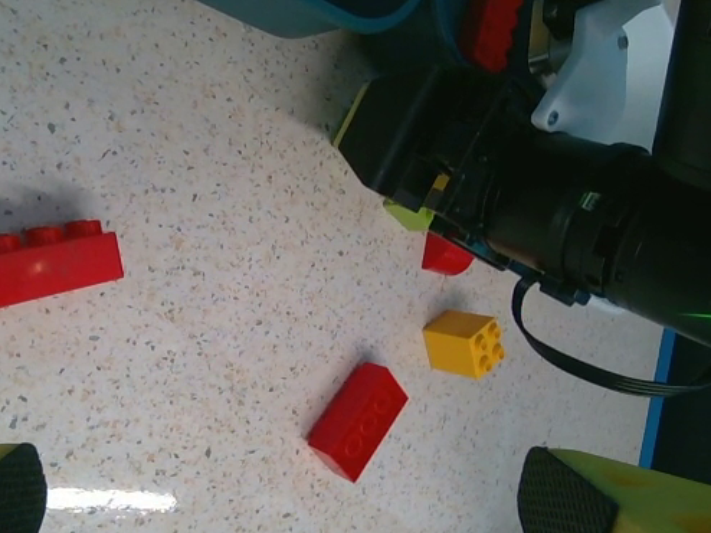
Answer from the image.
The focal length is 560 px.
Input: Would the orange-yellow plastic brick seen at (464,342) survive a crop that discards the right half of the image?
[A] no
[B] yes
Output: [A]
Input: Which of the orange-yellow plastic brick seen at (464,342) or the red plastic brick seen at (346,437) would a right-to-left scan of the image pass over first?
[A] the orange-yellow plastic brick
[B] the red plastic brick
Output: [A]
